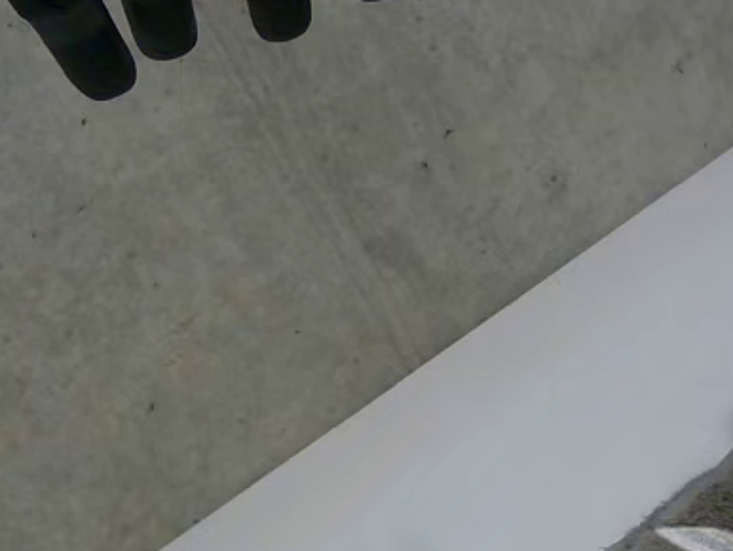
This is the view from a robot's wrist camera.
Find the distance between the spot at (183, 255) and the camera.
Approximately 60.8 cm.

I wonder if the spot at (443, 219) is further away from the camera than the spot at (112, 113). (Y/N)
Y.

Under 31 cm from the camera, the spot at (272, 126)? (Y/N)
N.

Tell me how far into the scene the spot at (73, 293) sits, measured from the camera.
Approximately 58.2 cm.

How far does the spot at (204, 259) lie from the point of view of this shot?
Approximately 61.4 cm.

